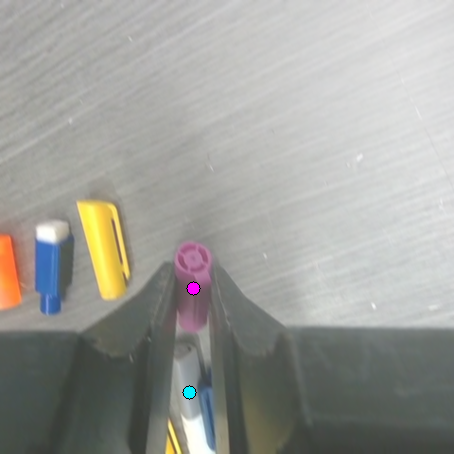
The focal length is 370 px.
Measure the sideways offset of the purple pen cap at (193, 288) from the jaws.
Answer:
It comes to 0.001m right.
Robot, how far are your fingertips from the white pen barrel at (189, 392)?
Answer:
The fingertips are 0.055m from the white pen barrel at (189, 392).
